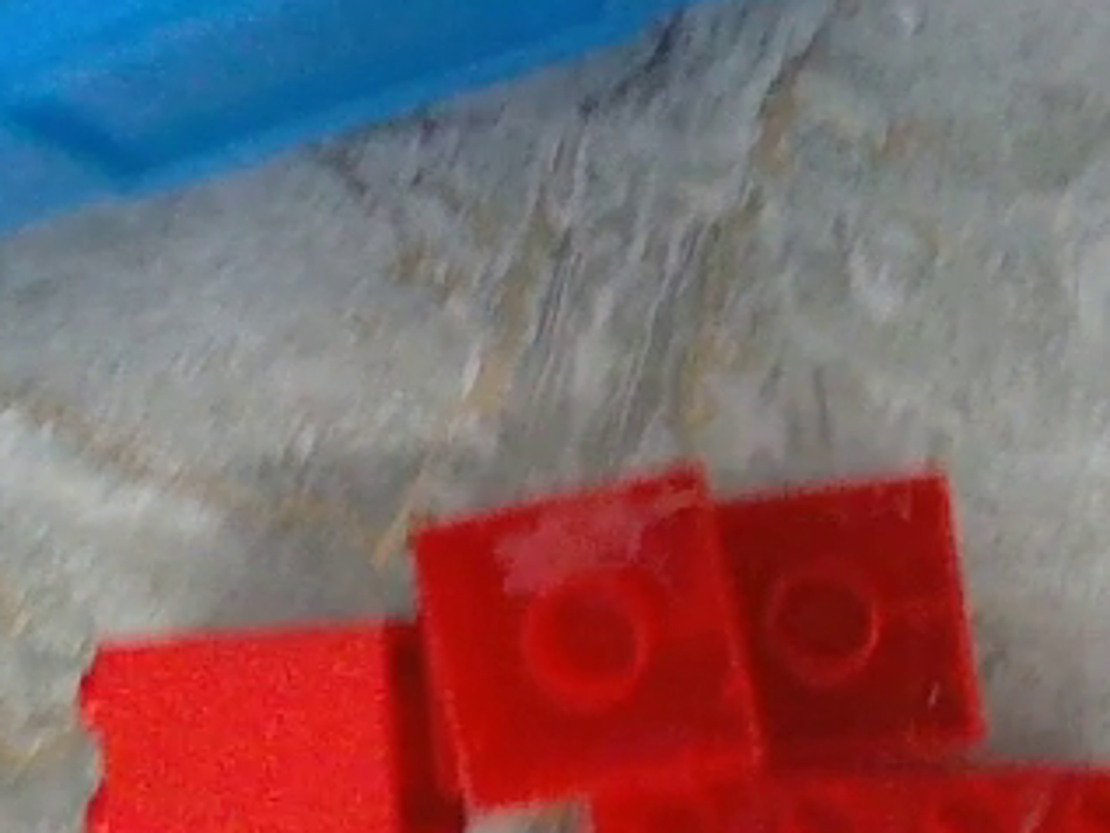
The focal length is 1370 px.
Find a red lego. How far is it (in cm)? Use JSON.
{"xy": [579, 624], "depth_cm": 14.6}
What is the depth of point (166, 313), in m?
0.206
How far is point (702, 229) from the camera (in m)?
0.187
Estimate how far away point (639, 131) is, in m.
0.190
